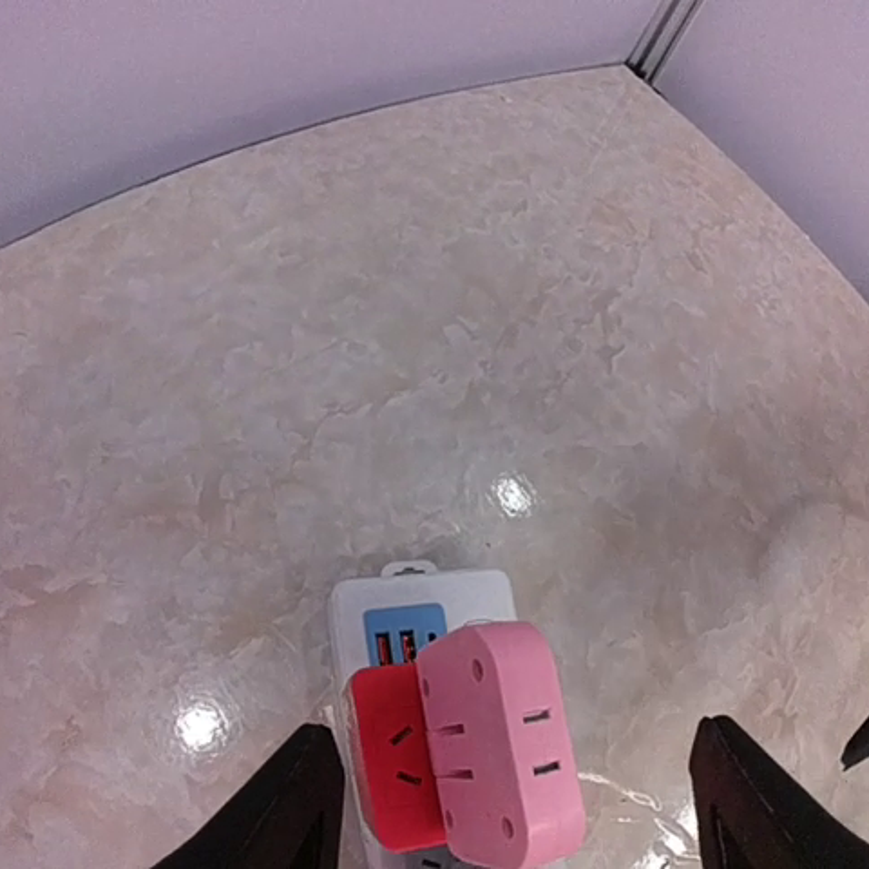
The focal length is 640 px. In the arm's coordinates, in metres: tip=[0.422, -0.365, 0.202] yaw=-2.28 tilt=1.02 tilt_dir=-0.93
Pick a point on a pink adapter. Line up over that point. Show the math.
Pink adapter: pixel (487, 678)
Spot straight below the gripper: (412, 760)
Offset right in the image ≈ 0.011 m
Offset up in the image ≈ 0.020 m
Image right, in the arm's axes = (cos(yaw), sin(yaw)) = (cos(-2.28), sin(-2.28)) = (-0.651, -0.759)
Image up, in the arm's axes = (-sin(yaw), cos(yaw)) = (0.759, -0.651)
Move = offset right × image right + offset up × image up = 0.011 × (-0.651, -0.759) + 0.020 × (0.759, -0.651) = (0.008, -0.021) m
Target = tip + move = (0.422, -0.365) + (0.008, -0.021) = (0.430, -0.386) m
Length of the move = √(0.008² + (-0.021)²) = 0.022 m
Lined up already (within 0.02 m)? 0.022 ≥ 0.02, so no
